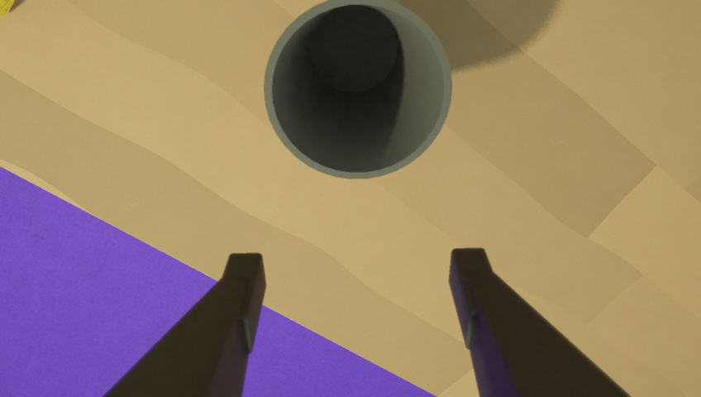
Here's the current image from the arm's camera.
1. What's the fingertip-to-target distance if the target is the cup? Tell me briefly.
About 16.5 centimetres from the cup.
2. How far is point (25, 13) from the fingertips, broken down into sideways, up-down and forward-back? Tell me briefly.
Point (25, 13) is 15.8 centimetres left, 2.5 centimetres up and 16.7 centimetres forward.
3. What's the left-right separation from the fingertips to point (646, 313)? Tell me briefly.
Roughly 19.9 centimetres right.
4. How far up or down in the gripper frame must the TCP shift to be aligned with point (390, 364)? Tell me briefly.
I'd say 21.3 centimetres down.
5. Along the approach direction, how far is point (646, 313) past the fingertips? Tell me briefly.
I'd say 16.8 centimetres.
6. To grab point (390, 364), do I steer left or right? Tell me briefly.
I'd say right.
